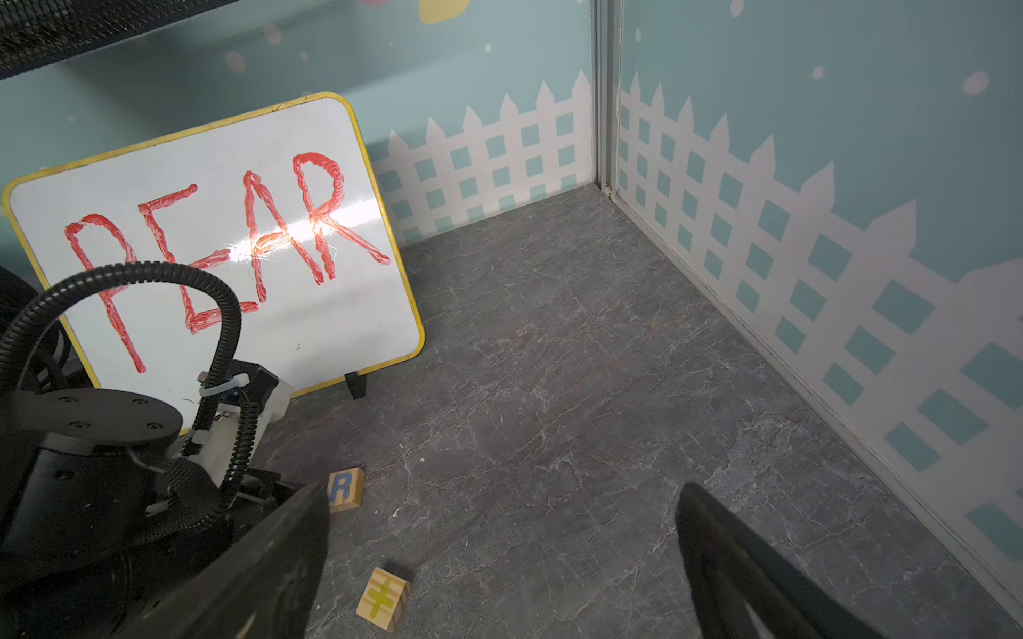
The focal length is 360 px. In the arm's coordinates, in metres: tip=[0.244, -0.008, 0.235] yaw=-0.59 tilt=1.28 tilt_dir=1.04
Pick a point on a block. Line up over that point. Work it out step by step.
Block: pixel (385, 597)
Where the gripper would land: (570, 638)
Error right in the image: about -0.138 m
Error up in the image: about 0.022 m
Image right, in the arm's axes = (cos(yaw), sin(yaw)) = (cos(-0.59), sin(-0.59)) = (0.831, -0.556)
Image up, in the arm's axes = (-sin(yaw), cos(yaw)) = (0.556, 0.831)
Move = error right * image right + error up * image up = -0.138 * (0.831, -0.556) + 0.022 * (0.556, 0.831) = (-0.102, 0.095) m
New position = tip + move = (0.244, -0.008) + (-0.102, 0.095) = (0.142, 0.087) m
Distance to move = sqrt((-0.102)^2 + 0.095^2) = 0.139 m
Lined up to begin with (within 0.02 m)? 0.139 >= 0.02, so no
